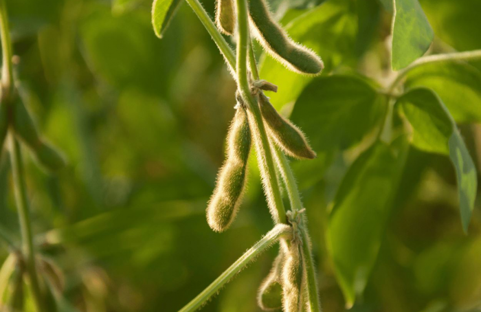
1. How much distance separates the camera from the green leaf seen at (363, 214), in cm? Digits only.
42.4
2. Taking the fuzzy soybean pod seen at (230, 174) as the reference, how far behind it is point (387, 158) in depth, in cm? Digits only.
8.9
3. Calculate the distance from the green leaf seen at (363, 214) to point (387, 158). Report lengths in cm. Digits only.
2.8
4. Please report the distance between the lens and point (287, 78). Report lengths in cm. Digits only.
41.2
5. What is the distance between the camera and point (418, 116), in cm? Digits only.
40.5
6. Give me the range from the camera to point (364, 179). Report lengths in cm. Digits only.
42.1
